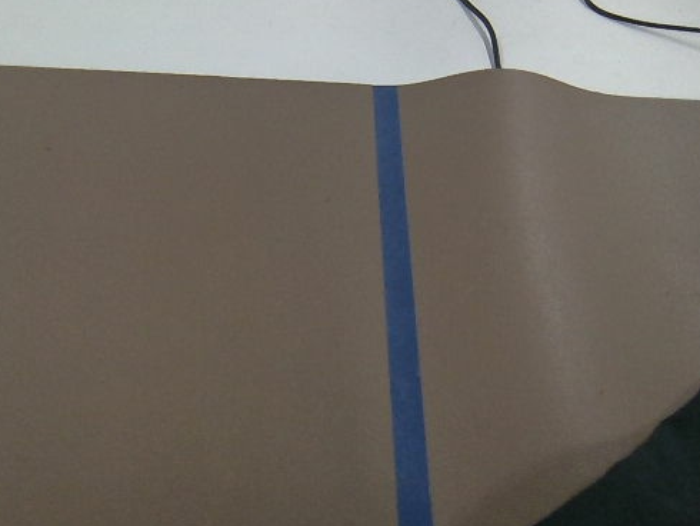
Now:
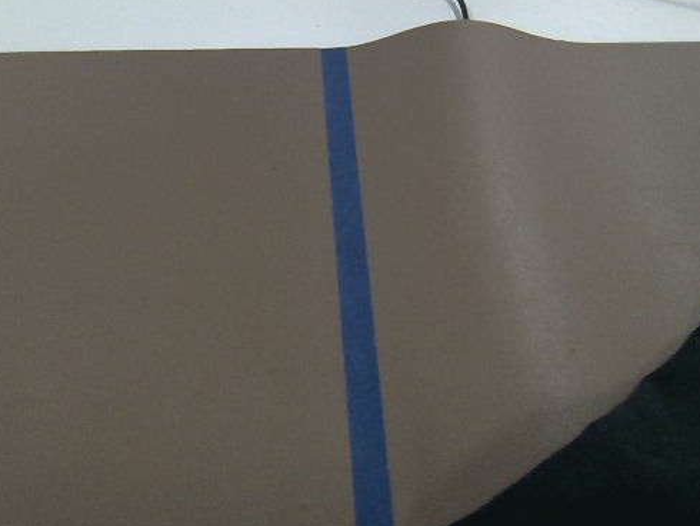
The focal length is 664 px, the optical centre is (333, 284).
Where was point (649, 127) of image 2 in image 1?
[676, 182]
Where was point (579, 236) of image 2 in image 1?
[608, 283]
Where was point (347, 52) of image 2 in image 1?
[398, 90]
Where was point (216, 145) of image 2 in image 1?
[273, 173]
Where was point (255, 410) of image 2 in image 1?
[308, 431]
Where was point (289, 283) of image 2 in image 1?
[340, 312]
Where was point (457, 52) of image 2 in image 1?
[501, 97]
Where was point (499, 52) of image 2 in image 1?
[540, 100]
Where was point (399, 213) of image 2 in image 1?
[443, 251]
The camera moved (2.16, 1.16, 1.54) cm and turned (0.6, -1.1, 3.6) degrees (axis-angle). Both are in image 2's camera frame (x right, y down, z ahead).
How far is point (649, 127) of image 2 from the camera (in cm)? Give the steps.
Same point in image 1: (676, 182)
Lens distortion: small
Corrected for the turn = (676, 182) rotated by (-0.6, 1.1, -3.6) degrees = (685, 166)
Disparity in y = 166 - 127 = 39 px
Pixels from centre = 166 - 284 = -118 px
Depth = (focal length * move down - pixels from centre * move ahead) / disparity = (664 * 1.16 - (-118) * 1.54) / 39 = (770.24 - (-181.72)) / 39 = 951.96 / 39 = 24.4 cm
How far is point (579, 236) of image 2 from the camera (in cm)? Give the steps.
Same point in image 1: (608, 283)
Lens distortion: small
Corrected for the turn = (608, 283) rotated by (-0.6, 1.1, -3.6) degrees = (623, 272)
Disparity in x = 623 - 579 = 44 px
Pixels from centre = 623 - 333 = 290 px
Depth = (focal length * move right - pixels from centre * move ahead) / disparity = (664 * 2.16 - 290 * 1.54) / 44 = (1434.24 - 446.6) / 44 = 987.64 / 44 = 22.4 cm
